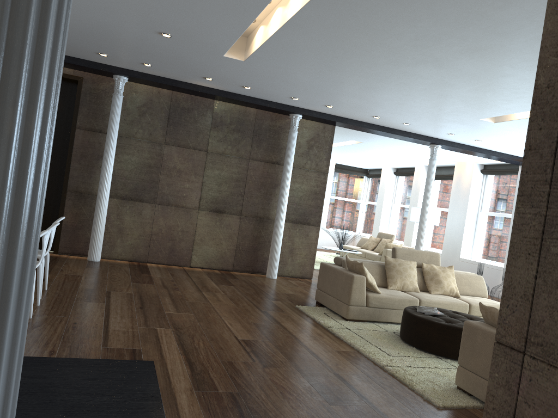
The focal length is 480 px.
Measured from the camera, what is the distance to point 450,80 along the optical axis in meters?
5.52

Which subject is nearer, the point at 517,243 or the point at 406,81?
the point at 517,243

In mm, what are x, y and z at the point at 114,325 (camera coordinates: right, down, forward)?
(-1481, 1050, 4343)

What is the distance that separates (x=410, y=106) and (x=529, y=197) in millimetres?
6081

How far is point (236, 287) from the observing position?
707 centimetres

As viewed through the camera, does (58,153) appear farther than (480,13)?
Yes

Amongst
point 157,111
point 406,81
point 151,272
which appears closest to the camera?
point 406,81

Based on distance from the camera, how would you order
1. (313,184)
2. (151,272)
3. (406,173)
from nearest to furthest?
(151,272)
(313,184)
(406,173)

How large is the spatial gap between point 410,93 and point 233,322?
3.72 m

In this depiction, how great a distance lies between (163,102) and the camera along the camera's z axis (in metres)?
7.98

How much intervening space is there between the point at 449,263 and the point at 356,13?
9.24 meters

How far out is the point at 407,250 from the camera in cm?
693

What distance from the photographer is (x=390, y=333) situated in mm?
5543

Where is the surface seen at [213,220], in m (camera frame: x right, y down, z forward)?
(-1.13, 0.19, 8.36)

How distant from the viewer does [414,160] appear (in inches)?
510

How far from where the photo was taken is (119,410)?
777mm

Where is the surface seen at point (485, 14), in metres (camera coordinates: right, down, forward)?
(1.60, -1.51, 3.75)

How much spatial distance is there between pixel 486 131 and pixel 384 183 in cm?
755

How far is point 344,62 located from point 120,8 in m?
2.43

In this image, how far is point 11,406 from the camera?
1.58 ft

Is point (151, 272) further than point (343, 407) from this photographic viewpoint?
Yes

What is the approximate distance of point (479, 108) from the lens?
21.5 feet

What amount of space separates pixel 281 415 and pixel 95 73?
20.9 feet
